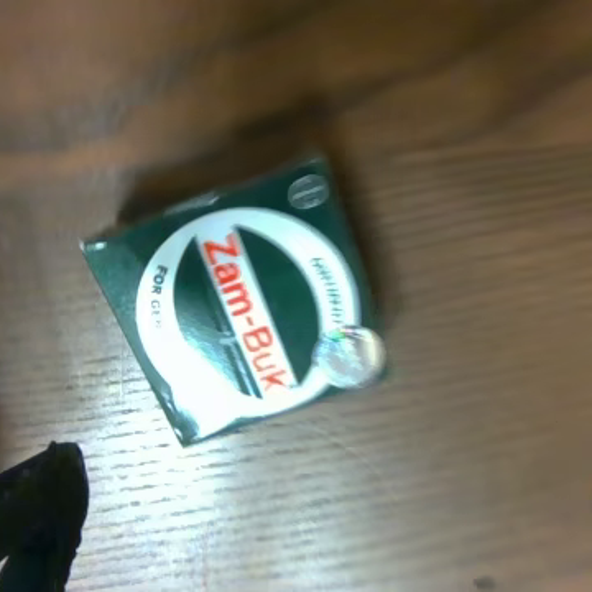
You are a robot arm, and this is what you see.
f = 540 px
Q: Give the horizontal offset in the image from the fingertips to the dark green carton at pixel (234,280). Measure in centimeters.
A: The left-right offset of the dark green carton at pixel (234,280) with respect to the end effector is 2.7 centimeters left.
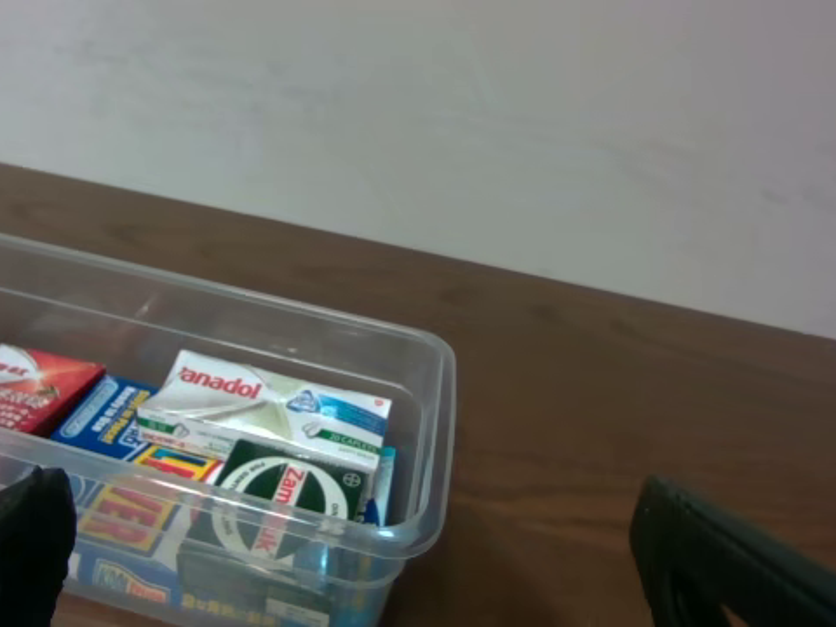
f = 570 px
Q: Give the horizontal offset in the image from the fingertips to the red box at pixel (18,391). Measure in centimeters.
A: The left-right offset of the red box at pixel (18,391) with respect to the end effector is 17.3 centimeters left.
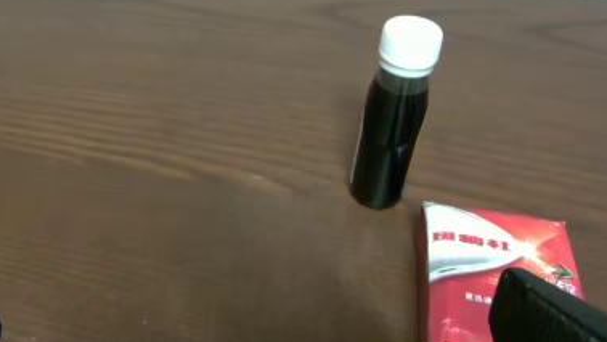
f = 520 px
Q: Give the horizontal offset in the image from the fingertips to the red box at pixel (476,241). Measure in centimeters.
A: The left-right offset of the red box at pixel (476,241) with respect to the end effector is 12.1 centimeters right.
